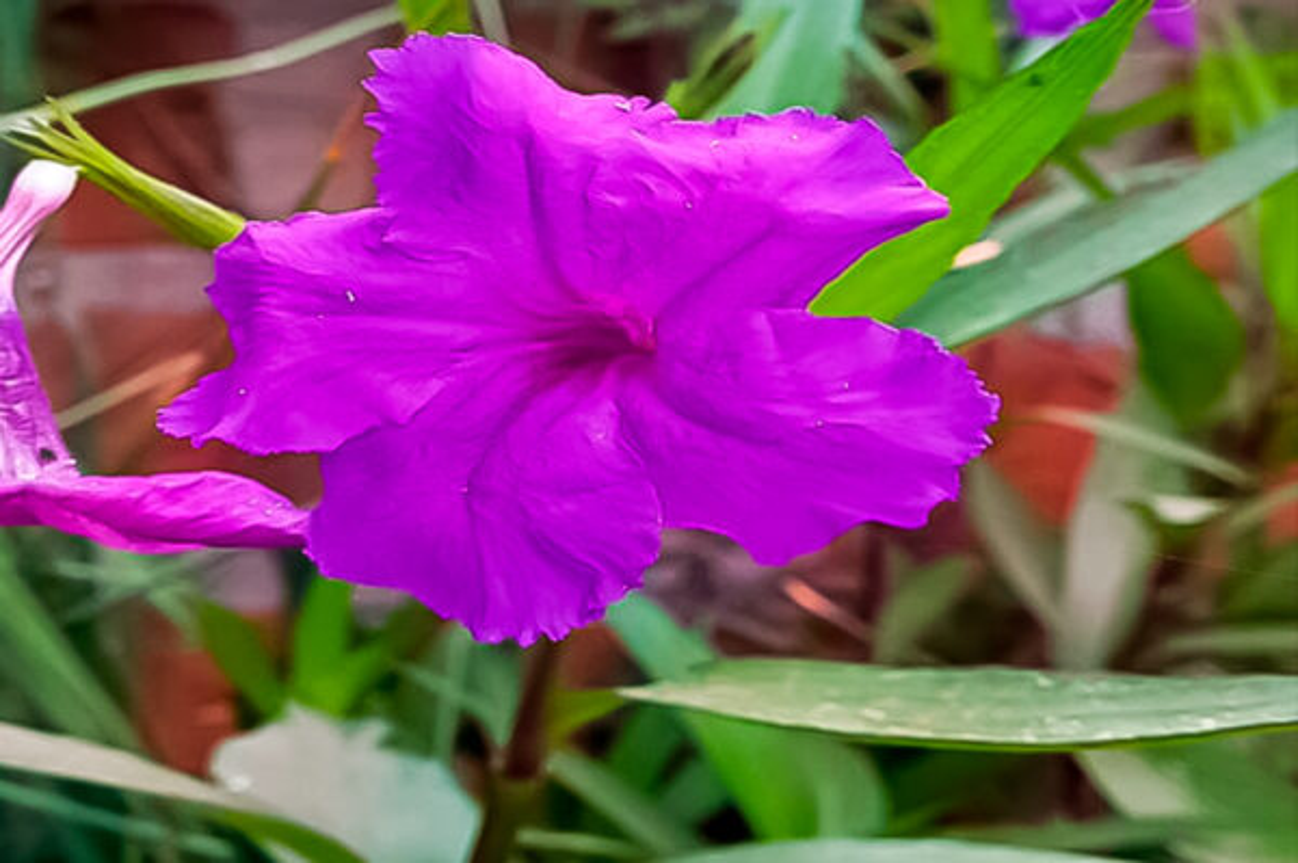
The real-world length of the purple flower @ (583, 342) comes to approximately 0.048 m.
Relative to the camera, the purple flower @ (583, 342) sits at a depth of 0.117 m.
